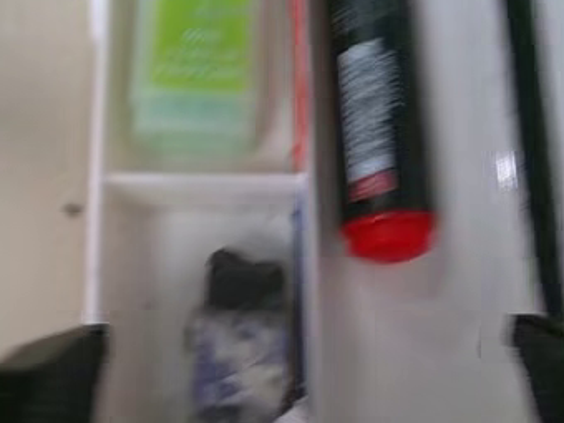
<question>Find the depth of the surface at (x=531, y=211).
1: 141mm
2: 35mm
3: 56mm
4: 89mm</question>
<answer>1</answer>
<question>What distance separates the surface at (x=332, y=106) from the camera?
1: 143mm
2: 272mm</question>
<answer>1</answer>
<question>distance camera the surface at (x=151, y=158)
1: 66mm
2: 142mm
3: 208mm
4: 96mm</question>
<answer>2</answer>
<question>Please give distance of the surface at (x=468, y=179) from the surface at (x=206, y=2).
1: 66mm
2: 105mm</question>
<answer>1</answer>
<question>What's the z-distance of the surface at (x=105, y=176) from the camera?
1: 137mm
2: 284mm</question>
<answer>1</answer>
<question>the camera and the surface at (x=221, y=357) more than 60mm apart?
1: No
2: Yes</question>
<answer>2</answer>
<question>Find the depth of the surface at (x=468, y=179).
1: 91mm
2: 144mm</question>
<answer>2</answer>
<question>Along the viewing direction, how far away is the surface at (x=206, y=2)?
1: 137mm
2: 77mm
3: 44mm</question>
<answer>1</answer>
